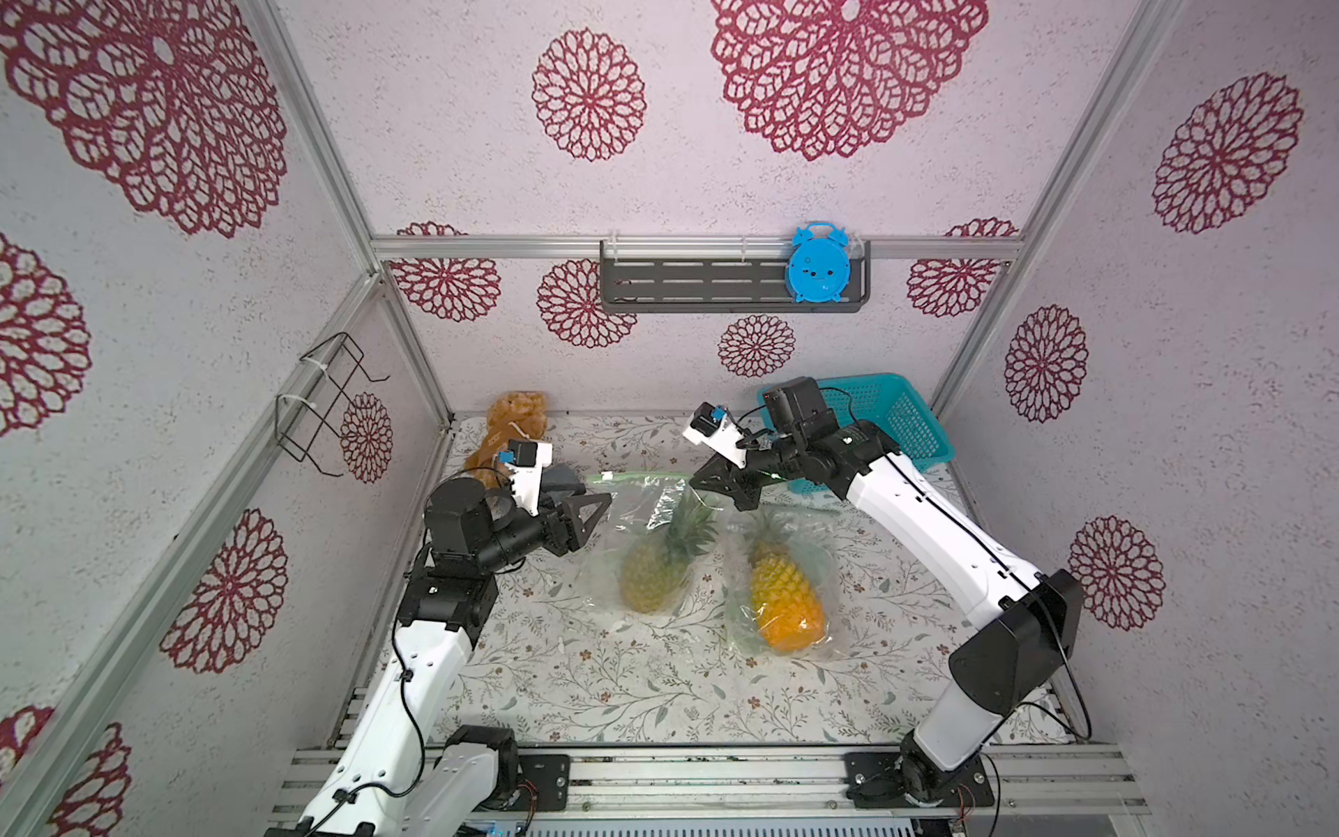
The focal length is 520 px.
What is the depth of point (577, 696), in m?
0.837
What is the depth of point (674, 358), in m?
1.166
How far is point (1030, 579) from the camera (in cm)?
46.0
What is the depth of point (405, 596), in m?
0.553
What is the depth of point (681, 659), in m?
0.875
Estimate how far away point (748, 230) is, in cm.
94.8
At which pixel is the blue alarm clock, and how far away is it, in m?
(818, 266), 0.902 m
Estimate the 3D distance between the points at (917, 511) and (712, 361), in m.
0.739
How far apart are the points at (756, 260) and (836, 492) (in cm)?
54.8
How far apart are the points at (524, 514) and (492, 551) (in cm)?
6.0
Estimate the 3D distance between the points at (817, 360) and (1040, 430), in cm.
44.8
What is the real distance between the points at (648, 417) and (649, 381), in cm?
8.3
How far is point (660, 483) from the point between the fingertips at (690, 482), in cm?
4.6
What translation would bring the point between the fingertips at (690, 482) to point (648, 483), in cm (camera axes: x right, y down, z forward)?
-5.9, 0.0, -2.3
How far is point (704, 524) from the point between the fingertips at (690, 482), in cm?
8.3
